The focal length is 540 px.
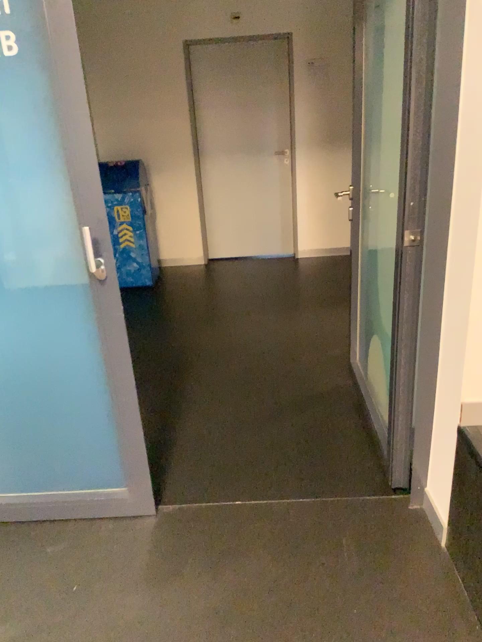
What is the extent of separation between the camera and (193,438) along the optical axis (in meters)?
2.56

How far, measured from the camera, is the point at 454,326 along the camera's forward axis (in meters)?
1.67

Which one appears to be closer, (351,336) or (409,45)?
(409,45)

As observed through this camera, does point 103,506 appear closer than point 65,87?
No

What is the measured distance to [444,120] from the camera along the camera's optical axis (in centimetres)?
151

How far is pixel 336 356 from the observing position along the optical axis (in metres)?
3.30

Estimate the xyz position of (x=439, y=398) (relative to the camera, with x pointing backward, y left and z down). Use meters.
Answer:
(-1.75, -0.65, 0.28)

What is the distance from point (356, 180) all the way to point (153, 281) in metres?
2.75

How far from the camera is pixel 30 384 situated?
189 cm

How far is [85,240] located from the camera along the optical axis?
64.8 inches

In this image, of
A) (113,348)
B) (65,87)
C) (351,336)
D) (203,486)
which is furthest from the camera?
(351,336)

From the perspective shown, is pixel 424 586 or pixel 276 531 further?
pixel 276 531

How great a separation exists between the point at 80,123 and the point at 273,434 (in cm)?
165

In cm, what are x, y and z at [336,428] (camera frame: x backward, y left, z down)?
(-256, -46, 55)

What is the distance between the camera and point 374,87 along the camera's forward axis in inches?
95.1

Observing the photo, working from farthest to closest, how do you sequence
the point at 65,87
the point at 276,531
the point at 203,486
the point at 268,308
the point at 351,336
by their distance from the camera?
the point at 268,308
the point at 351,336
the point at 203,486
the point at 276,531
the point at 65,87

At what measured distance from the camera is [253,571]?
1.76m

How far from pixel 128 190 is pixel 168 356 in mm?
1831

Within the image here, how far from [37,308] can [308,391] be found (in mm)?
1613

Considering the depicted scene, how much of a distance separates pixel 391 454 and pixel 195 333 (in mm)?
1965

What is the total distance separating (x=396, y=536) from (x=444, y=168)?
1237 millimetres

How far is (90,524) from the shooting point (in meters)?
2.02

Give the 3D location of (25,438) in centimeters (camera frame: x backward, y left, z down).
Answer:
(-200, 80, 47)
